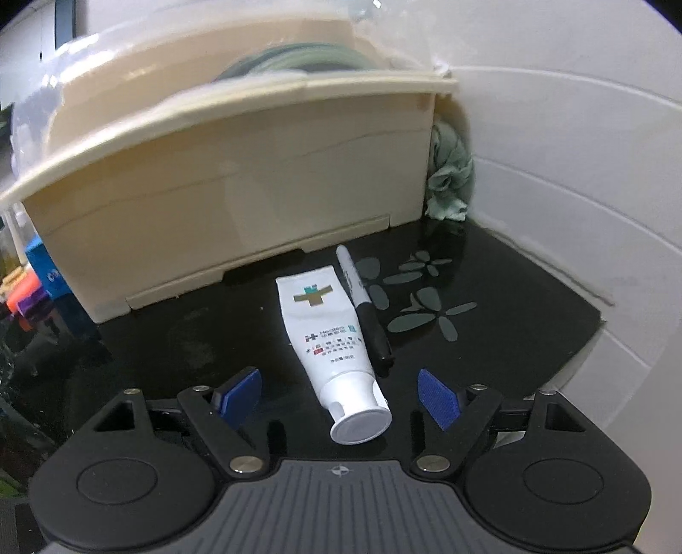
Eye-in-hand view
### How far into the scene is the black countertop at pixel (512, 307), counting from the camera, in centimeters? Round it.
22 cm

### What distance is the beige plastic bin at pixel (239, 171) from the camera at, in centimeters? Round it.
22 cm

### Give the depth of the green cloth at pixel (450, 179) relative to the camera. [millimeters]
310 mm

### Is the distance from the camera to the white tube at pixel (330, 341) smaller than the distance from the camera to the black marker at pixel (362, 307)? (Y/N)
Y

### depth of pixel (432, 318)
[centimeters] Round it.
22 cm

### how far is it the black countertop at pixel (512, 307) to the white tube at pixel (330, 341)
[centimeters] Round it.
15 cm

